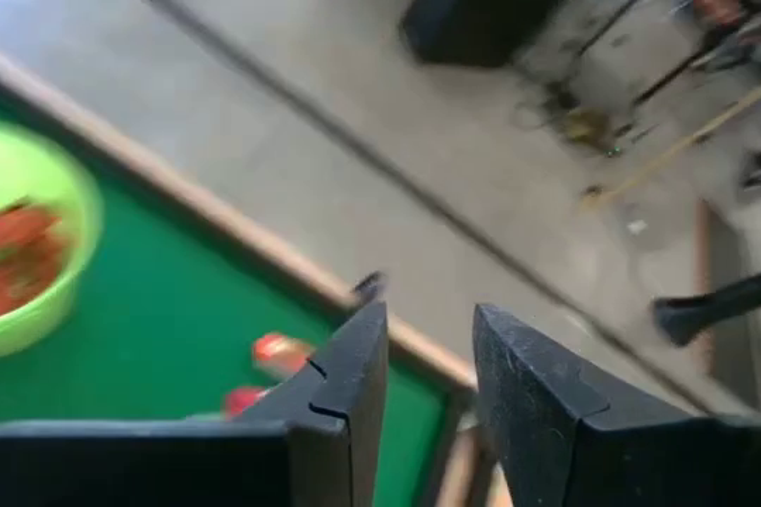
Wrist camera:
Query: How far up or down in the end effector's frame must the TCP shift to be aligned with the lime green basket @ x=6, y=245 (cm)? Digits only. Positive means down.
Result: 5.9
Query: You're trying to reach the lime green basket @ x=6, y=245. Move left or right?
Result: left
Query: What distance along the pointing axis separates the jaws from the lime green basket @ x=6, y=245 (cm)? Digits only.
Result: 21.7
